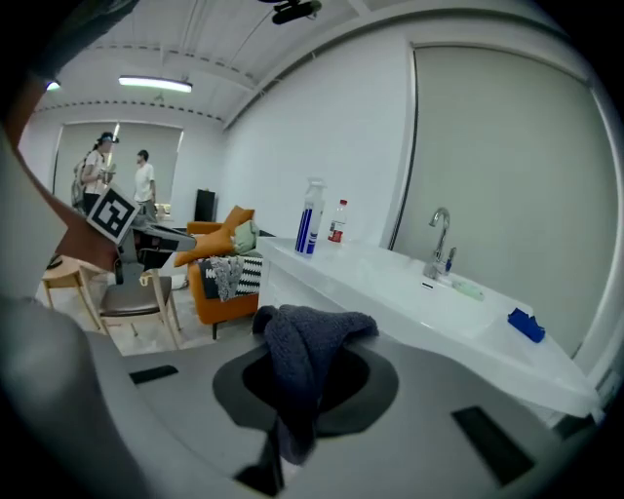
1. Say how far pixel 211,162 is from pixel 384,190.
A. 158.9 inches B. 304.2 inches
A.
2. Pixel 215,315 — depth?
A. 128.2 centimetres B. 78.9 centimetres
B.
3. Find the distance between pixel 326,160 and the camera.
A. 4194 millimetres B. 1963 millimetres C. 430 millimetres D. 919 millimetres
D.
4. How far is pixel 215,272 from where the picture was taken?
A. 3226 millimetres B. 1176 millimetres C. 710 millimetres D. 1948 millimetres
C.
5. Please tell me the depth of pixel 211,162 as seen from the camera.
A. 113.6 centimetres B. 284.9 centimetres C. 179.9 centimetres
B.
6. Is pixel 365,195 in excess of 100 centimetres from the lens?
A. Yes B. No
B.
